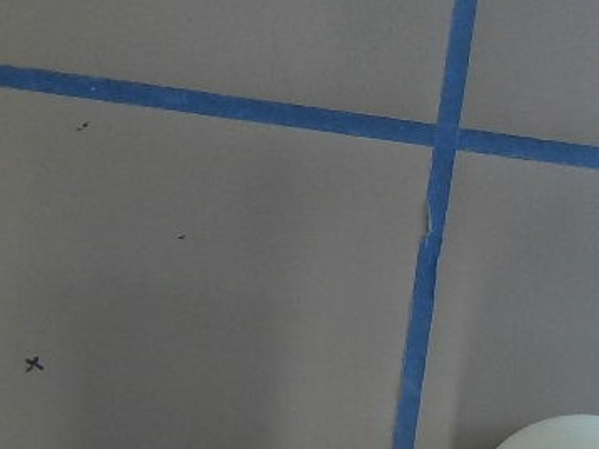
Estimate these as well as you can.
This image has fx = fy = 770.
Please report the distance between the lens and the surface at column 2, row 386. Use mm.
=> 347 millimeters
What distance is the surface at column 254, row 27 from the camera at? Use mm.
=> 352 millimeters
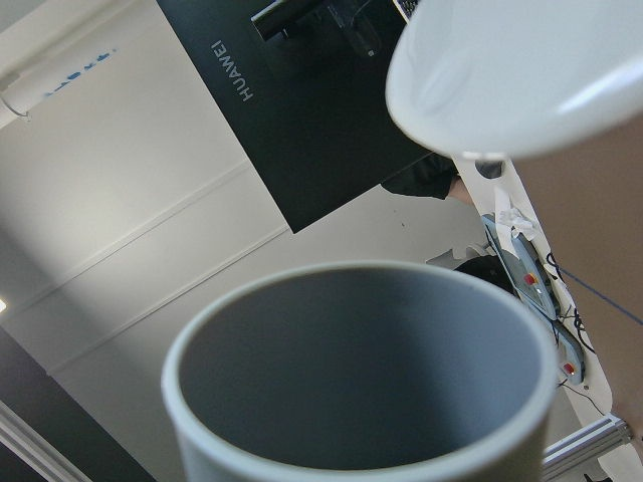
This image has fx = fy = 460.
Please report the distance between the lens and the surface at column 176, row 172. Use mm.
=> 2643 millimeters
What distance is the surface at column 165, row 128 from the camera at? Use mm.
=> 2589 millimeters
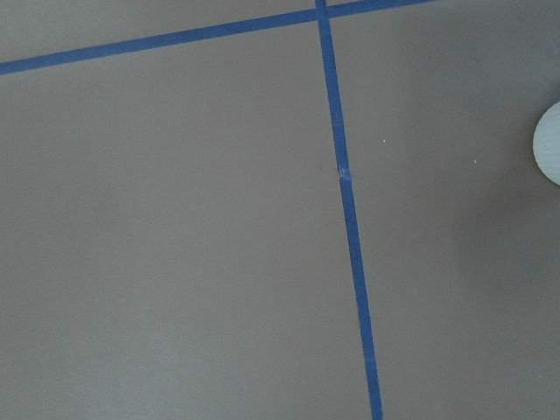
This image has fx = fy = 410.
Please report the distance between the lens and the surface at column 192, row 368. Use mm.
=> 371 millimeters
What distance is the surface at column 175, row 372 from the camera at? Use mm.
=> 371 millimeters
